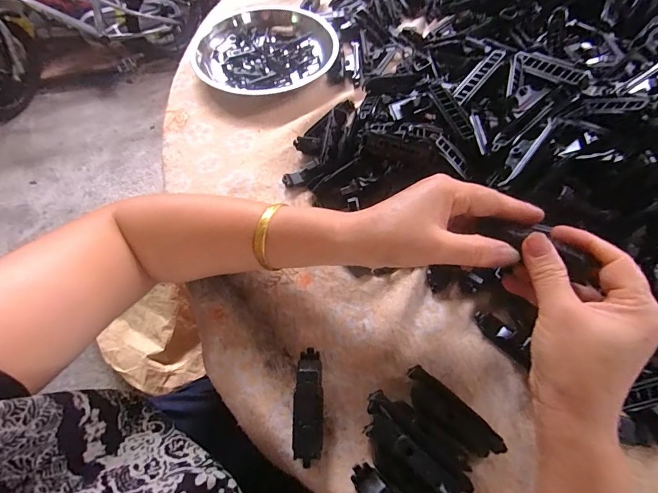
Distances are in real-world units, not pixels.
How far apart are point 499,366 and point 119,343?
942 mm

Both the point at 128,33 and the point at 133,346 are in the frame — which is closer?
the point at 133,346

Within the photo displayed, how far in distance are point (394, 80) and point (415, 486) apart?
398 millimetres

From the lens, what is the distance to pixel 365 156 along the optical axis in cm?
35.2

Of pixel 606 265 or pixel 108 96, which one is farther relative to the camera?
pixel 108 96

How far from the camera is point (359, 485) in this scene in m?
0.247

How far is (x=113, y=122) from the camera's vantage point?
1.463 meters

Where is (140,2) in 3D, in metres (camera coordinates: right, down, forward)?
(-0.739, -0.956, 1.402)

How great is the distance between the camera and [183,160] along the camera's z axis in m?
0.401

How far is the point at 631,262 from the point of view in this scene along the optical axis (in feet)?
0.690

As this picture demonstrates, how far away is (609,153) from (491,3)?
33.7cm

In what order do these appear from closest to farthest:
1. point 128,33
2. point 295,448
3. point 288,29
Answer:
point 295,448, point 288,29, point 128,33

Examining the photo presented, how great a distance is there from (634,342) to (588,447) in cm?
6.1

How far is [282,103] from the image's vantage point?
0.443 metres

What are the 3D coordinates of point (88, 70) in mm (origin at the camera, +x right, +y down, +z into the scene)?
(-1052, -774, 1566)

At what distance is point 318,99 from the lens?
1.449 feet

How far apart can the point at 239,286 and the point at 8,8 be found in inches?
64.37

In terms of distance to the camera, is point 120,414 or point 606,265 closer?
point 606,265

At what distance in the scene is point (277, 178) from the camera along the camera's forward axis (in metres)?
0.384

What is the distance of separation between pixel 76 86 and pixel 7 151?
40.1 cm

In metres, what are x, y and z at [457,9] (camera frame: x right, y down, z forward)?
(0.184, -0.339, 0.512)

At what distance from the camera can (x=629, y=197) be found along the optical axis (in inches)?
11.34

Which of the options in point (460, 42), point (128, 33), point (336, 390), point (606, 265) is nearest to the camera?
point (606, 265)
